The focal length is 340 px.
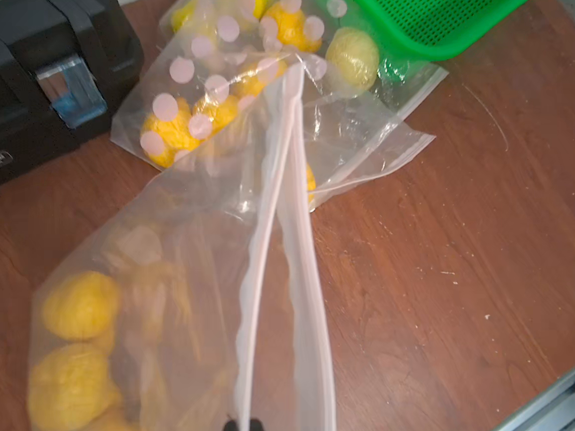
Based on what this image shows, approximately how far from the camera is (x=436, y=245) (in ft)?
1.593

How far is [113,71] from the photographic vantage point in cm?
33.5

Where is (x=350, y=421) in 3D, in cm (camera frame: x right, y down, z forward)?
(7.4, 23.1, 39.9)

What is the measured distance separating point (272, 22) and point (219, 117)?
142mm

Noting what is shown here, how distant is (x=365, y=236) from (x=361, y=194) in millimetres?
56

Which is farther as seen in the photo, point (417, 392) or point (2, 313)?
point (417, 392)

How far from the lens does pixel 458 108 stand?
1.825 ft

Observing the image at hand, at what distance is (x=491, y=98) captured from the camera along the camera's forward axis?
0.575 meters

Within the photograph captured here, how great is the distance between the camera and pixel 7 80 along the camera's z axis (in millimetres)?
272

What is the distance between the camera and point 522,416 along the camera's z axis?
44.6 cm

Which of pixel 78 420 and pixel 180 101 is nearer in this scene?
pixel 78 420

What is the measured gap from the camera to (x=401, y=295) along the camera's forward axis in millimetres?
457

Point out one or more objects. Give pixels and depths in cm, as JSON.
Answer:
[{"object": "pears", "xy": [77, 304], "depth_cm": 30.0}]

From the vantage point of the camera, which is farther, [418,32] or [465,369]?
[418,32]

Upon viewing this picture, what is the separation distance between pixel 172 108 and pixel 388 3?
1.338 feet

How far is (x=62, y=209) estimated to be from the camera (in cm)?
39.0

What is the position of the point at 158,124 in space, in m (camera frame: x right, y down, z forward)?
(-0.144, -0.093, 0.364)

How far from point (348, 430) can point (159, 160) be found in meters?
0.373
